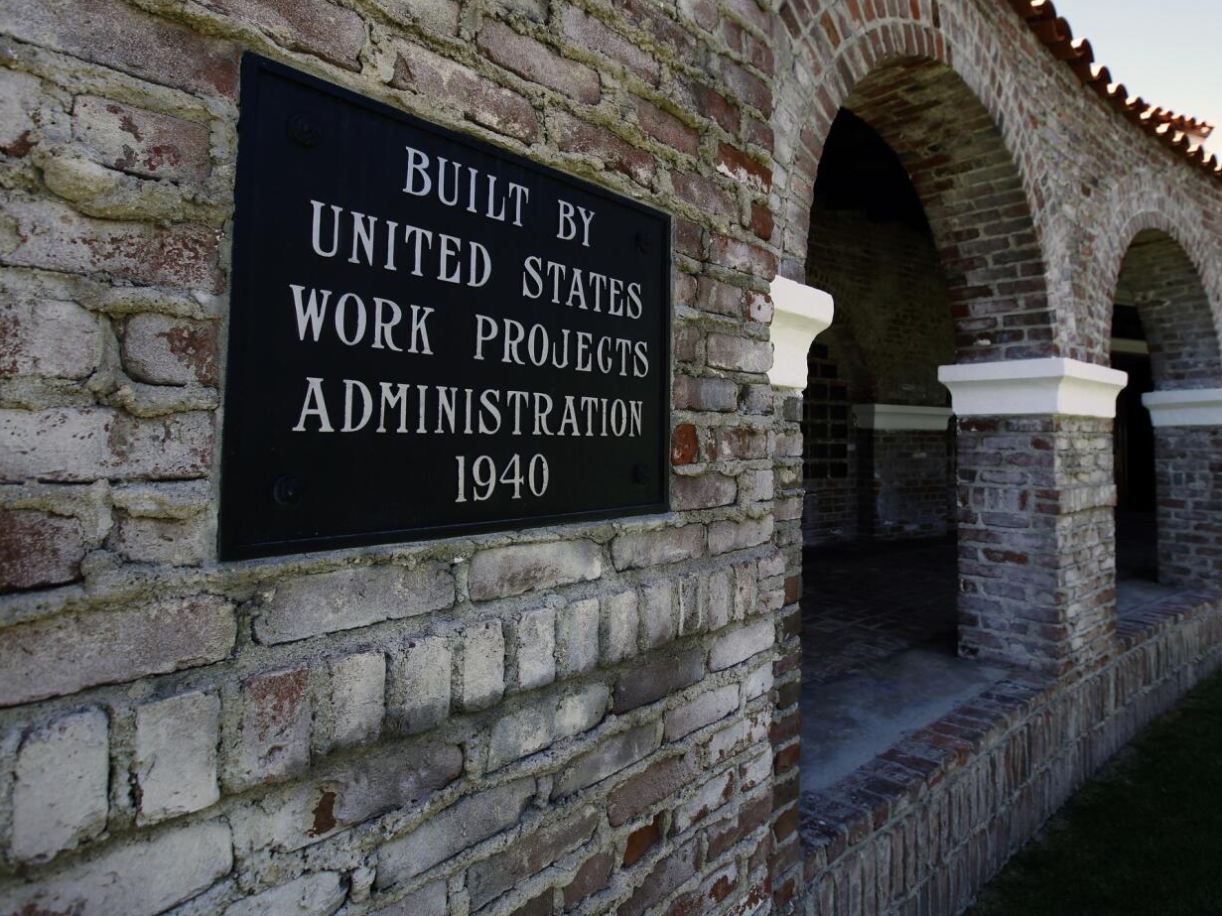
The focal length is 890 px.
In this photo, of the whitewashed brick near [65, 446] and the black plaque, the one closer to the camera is the whitewashed brick.
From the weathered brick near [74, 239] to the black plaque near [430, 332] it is 27cm.
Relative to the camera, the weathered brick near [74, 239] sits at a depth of 64cm.
